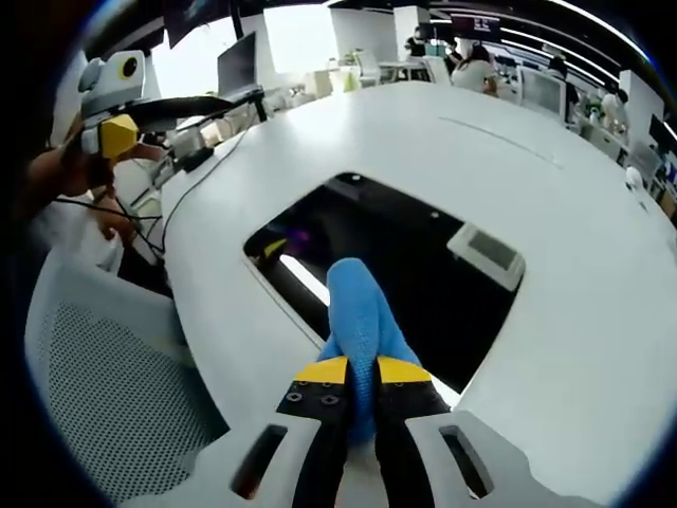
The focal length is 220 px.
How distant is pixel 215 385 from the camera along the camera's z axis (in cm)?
12.8

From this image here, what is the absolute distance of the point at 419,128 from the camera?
35.7 centimetres

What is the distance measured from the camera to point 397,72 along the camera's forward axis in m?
2.69

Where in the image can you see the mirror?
(391,275)

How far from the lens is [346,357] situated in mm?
106

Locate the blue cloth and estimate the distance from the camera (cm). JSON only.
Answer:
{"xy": [358, 312], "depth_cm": 11.9}

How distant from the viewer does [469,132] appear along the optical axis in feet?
1.11

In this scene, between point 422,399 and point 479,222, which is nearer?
point 422,399

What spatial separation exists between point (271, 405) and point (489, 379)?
0.470 ft

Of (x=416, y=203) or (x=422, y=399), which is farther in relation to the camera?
(x=416, y=203)

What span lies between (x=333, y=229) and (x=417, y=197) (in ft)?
0.30

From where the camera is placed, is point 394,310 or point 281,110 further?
point 281,110

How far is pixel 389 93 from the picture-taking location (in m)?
0.61

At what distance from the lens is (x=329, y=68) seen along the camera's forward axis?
10.133ft

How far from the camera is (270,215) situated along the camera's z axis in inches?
9.40

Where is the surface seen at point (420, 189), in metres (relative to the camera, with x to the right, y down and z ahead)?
(0.078, -0.077, 0.232)

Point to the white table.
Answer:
(550, 212)

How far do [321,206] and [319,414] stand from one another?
0.650ft

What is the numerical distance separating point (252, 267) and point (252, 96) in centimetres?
88.9

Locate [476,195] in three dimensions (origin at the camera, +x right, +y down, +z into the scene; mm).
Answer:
(143, -73, 218)
